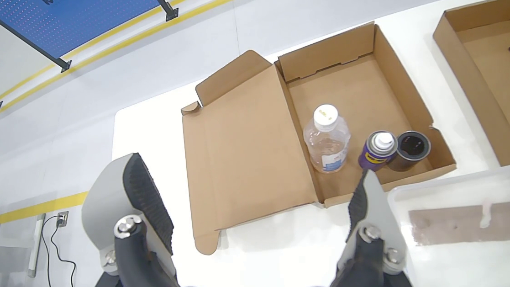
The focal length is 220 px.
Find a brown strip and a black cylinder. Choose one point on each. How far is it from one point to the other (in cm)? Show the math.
Brown strip: at (477, 221), depth ≈ 34.1 cm
Black cylinder: at (411, 150), depth ≈ 34.9 cm
Gap across the image ≈ 16.6 cm
Depth gap = 34.9 − 34.1 = 0.8 cm
Straight-line distance = √(gap across the image² + depth gap²) = √(16.6² + 0.8²) = 16.6 cm
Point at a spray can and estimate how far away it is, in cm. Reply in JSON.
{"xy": [377, 150], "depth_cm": 32.5}
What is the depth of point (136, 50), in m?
2.071
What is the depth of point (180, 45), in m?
1.906
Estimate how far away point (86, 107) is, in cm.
201.2
